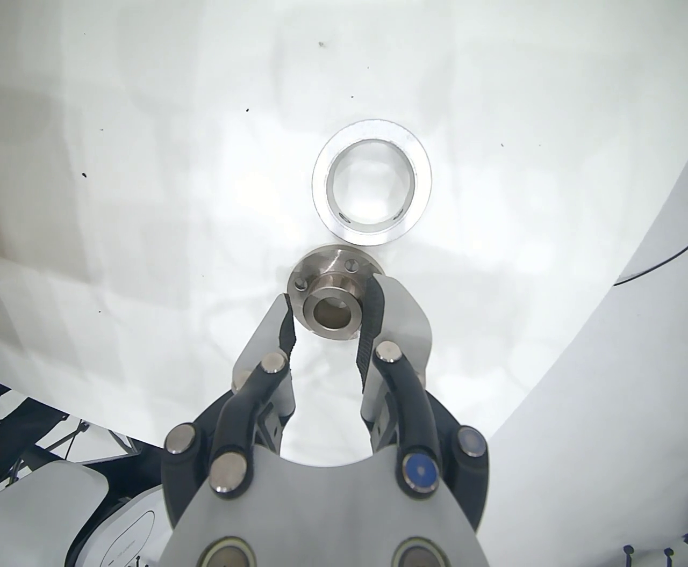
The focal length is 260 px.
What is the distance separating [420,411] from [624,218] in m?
0.14

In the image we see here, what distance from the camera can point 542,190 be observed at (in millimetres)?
111

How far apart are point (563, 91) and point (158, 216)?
20.1 centimetres

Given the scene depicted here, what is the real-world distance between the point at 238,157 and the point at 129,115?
0.06 m

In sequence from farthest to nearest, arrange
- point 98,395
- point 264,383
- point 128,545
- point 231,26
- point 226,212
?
point 128,545
point 98,395
point 226,212
point 231,26
point 264,383

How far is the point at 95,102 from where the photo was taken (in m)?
0.12

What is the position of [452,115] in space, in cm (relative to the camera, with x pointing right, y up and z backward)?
(4.6, 7.1, -10.3)

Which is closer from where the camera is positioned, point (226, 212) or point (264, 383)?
point (264, 383)

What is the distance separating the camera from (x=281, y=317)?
0.10 m

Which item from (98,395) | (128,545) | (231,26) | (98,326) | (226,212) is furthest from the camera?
(128,545)

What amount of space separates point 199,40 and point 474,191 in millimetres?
137

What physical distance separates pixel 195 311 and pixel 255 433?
13.1 cm

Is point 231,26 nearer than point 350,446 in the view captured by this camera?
Yes

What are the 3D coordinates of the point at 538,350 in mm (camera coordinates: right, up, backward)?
(117, -38, -151)

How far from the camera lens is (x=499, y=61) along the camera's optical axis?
0.300 ft

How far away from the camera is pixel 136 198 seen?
14.0 cm

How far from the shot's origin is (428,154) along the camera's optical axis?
111 mm

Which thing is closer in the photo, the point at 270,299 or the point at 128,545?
the point at 270,299

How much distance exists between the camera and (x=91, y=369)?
226mm

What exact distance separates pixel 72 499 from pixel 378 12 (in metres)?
0.71

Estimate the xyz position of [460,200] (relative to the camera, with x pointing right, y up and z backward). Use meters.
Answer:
(0.055, 0.040, -0.118)

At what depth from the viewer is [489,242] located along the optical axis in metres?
0.12

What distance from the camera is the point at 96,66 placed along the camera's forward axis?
0.11m
